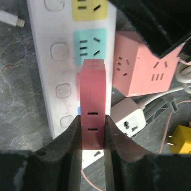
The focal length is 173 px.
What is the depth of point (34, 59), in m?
0.181
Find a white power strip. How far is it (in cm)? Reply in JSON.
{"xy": [55, 67], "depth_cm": 16.4}
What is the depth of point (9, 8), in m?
0.151
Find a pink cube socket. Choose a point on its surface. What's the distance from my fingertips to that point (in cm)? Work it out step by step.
Where the fingertips would meet: pixel (92, 117), depth: about 14.9 cm
Pink cube socket: pixel (140, 67), depth: about 16.9 cm
Forward = object depth - fingertip depth = 16.9 - 14.9 = 2.0 cm
Right of the fingertips: about 4.7 cm
Down from the fingertips: about -4.6 cm
Distance = sqrt(forward^2 + right^2 + down^2) = sqrt(2.0^2 + 4.7^2 + (-4.6)^2) = 6.9 cm
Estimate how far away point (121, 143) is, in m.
0.085
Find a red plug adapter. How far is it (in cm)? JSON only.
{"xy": [93, 100], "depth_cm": 10.8}
